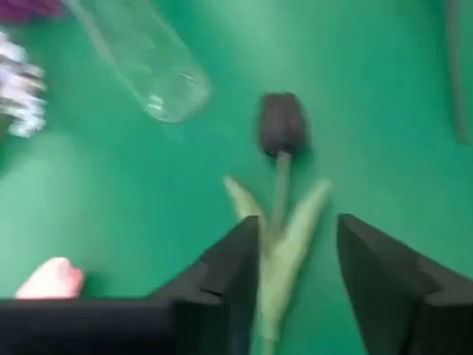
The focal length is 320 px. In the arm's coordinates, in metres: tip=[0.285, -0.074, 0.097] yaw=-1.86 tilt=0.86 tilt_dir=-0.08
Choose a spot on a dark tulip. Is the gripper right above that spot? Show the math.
Dark tulip: pixel (282, 122)
Going straight down, the gripper lands at: (318, 284)
Error right in the image ≈ -0.014 m
Error up in the image ≈ 0.098 m
Image right, in the arm's axes = (cos(yaw), sin(yaw)) = (cos(-1.86), sin(-1.86)) = (-0.285, -0.958)
Image up, in the arm's axes = (-sin(yaw), cos(yaw)) = (0.958, -0.285)
Move = error right * image right + error up * image up = -0.014 * (-0.285, -0.958) + 0.098 * (0.958, -0.285) = (0.098, -0.015) m
Goal = tip + move = (0.285, -0.074) + (0.098, -0.015) = (0.383, -0.089) m
Distance to move = sqrt(0.098^2 + (-0.015)^2) = 0.099 m
Lined up (within 0.02 m)? 0.099 >= 0.02, so no
